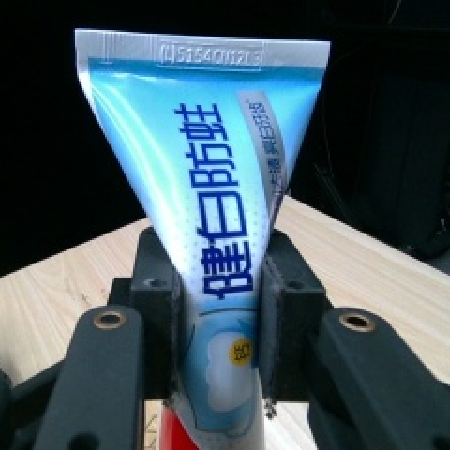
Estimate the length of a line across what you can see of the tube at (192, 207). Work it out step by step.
Physical size ~ 8.6 cm
Edge pixels: (181, 421), (202, 37)
Size in pixels = sqrt((202 - 181)**2 + (421 - 37)**2) = 385 px
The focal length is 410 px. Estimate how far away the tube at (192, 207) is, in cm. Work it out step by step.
Depth = focal length * physical size / size in pixels = 410 * 8.6 / 385 = 9.2 cm
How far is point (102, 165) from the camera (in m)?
1.023
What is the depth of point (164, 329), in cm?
7.7
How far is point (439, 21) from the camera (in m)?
1.063
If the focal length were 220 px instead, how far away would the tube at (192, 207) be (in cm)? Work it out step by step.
Depth = focal length * physical size / size in pixels = 220 * 8.6 / 385 = 4.9 cm
